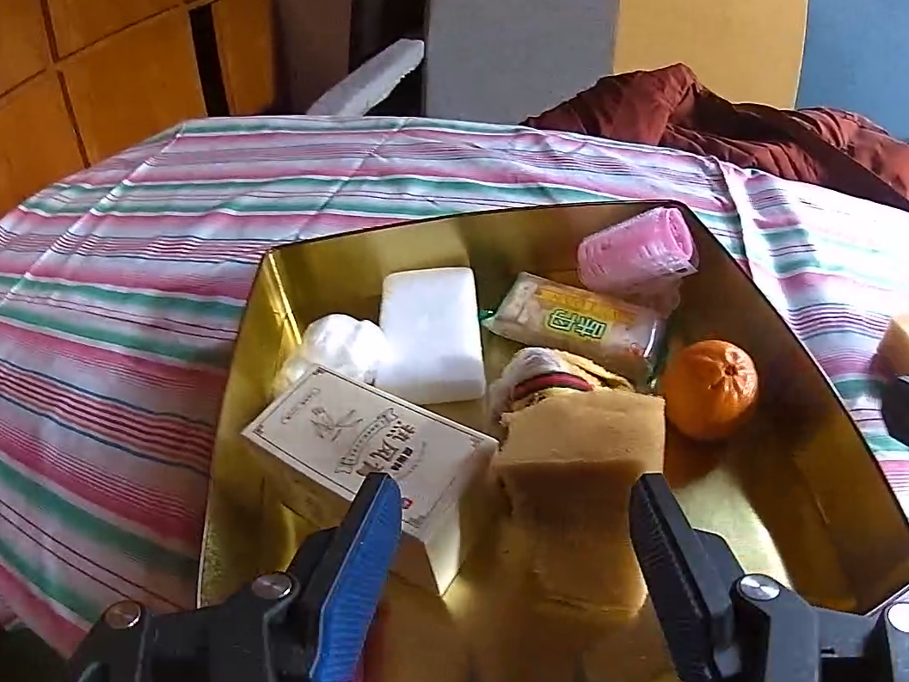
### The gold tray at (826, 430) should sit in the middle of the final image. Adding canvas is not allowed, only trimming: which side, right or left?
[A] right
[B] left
B

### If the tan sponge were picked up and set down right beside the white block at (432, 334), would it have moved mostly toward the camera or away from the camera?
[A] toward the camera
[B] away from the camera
B

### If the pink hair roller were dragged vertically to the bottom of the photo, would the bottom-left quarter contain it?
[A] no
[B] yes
A

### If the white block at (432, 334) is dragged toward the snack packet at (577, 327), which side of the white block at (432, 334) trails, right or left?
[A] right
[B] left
B

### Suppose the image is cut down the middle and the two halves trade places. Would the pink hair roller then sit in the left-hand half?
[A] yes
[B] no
A

